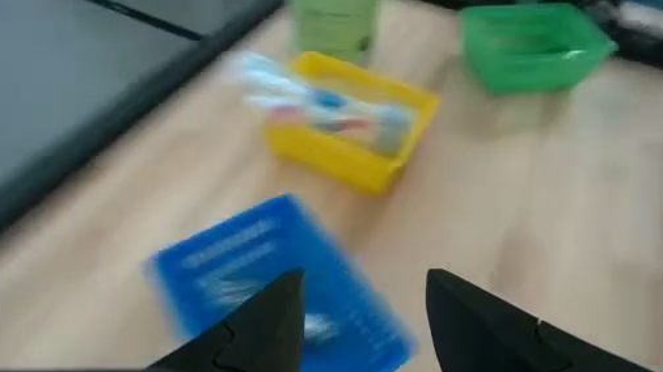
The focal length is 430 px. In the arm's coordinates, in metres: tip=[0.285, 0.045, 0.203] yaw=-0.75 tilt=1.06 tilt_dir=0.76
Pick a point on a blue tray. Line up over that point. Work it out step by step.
Blue tray: pixel (346, 301)
Going straight down, the gripper lands: below the image
Offset right in the image ≈ 0.017 m
Offset up in the image ≈ 0.089 m
Image right, in the arm's axes = (cos(yaw), sin(yaw)) = (cos(-0.75), sin(-0.75)) = (0.732, -0.682)
Image up, in the arm's axes = (-sin(yaw), cos(yaw)) = (0.682, 0.732)
Move = offset right × image right + offset up × image up = 0.017 × (0.732, -0.682) + 0.089 × (0.682, 0.732) = (0.073, 0.054) m
New position = tip + move = (0.285, 0.045) + (0.073, 0.054) = (0.358, 0.099) m
Distance to move = √(0.073² + 0.054²) = 0.091 m
Lined up to begin with (within 0.02 m)? 0.091 ≥ 0.02, so no
